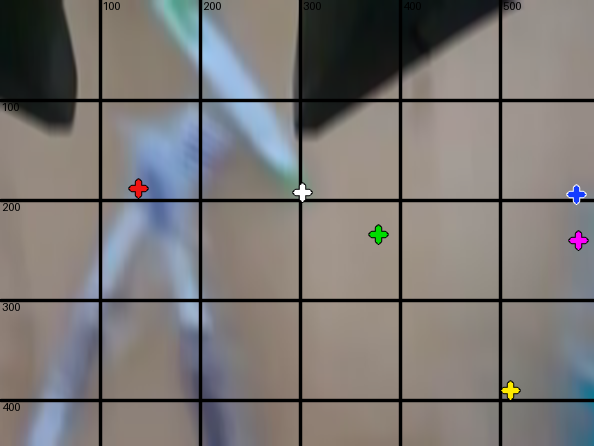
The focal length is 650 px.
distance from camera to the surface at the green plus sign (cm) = 22.5
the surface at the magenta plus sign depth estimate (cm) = 23.1
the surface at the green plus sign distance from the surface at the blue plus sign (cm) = 6.9
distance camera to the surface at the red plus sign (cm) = 21.4
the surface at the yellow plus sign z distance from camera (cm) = 24.0
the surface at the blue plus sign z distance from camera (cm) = 22.8
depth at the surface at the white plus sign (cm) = 21.9
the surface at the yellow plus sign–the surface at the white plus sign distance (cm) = 10.5
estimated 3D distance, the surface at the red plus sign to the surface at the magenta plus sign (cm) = 15.2
